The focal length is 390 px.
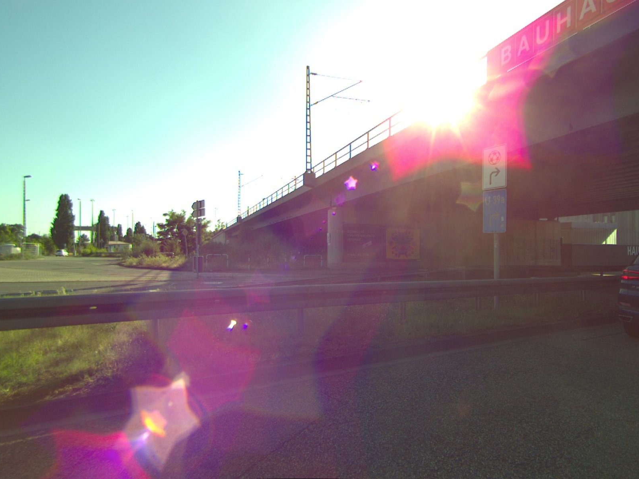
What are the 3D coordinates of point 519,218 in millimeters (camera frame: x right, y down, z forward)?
(20086, -2052, 40314)

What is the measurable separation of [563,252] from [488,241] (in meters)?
13.6

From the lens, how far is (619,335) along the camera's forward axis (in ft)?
22.4

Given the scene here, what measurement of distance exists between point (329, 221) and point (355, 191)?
3.77m

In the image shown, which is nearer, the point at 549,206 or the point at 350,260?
the point at 350,260

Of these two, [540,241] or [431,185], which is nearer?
[431,185]

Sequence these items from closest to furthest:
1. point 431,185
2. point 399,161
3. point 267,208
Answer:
point 399,161
point 431,185
point 267,208

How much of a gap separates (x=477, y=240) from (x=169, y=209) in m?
40.1

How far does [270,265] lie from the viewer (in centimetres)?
2858

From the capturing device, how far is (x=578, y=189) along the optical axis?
25436 millimetres

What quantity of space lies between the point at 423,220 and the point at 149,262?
22.7 metres

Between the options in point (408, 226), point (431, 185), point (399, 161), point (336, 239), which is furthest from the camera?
point (408, 226)

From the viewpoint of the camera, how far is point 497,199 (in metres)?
30.4

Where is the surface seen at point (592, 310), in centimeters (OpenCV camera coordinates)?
(586, 146, 865)

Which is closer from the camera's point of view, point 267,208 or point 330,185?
point 330,185

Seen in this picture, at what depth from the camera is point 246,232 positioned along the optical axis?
69.0 meters

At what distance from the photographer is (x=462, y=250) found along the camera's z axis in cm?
3677

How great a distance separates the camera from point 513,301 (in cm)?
939

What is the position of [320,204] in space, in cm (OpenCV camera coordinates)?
(3, -306, 3544)

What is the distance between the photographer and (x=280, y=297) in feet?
16.8

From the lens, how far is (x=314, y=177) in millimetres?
29919

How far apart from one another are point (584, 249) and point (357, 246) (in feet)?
102

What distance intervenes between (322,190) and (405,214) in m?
7.54
